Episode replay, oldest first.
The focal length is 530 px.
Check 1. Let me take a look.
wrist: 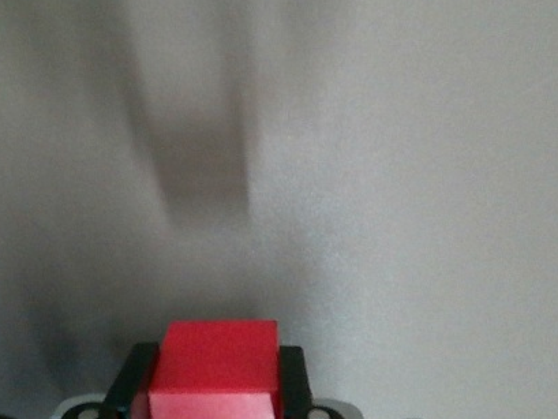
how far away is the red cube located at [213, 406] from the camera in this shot 136 mm from the camera.
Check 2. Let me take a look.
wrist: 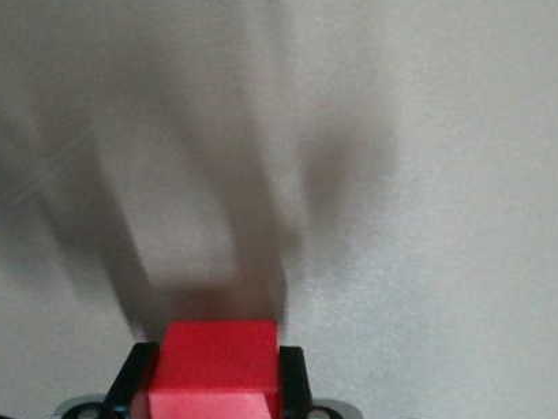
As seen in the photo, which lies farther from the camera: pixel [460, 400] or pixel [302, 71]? Probably pixel [460, 400].
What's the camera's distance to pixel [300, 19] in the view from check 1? It's 196 mm away.
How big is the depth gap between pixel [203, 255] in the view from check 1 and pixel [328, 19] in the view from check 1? 44 mm behind.
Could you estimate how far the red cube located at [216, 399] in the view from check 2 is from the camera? Around 135 mm.
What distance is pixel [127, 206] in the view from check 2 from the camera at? It's about 156 mm away.
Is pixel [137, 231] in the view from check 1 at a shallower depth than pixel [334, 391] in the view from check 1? Yes
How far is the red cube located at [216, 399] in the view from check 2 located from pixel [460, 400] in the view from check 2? It's about 94 mm.
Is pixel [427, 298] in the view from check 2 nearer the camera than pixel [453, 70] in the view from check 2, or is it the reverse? Pretty sure it's pixel [453, 70] in the view from check 2.
